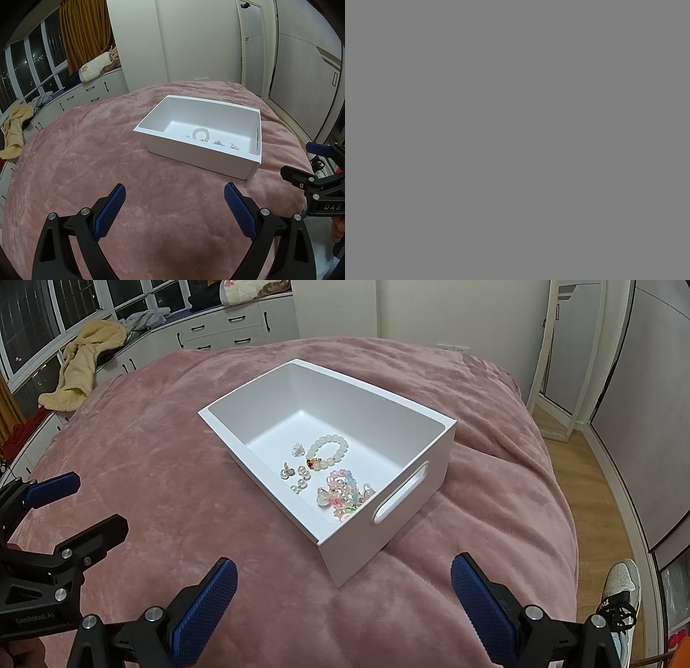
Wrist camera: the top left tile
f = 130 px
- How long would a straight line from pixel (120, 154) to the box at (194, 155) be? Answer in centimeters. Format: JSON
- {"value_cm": 22.7}
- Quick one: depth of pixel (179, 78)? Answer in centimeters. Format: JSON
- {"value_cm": 120.0}
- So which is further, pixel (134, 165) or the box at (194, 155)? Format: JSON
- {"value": "pixel (134, 165)"}
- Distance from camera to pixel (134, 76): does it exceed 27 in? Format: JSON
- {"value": true}
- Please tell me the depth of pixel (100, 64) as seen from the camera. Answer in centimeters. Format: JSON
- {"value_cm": 107.2}
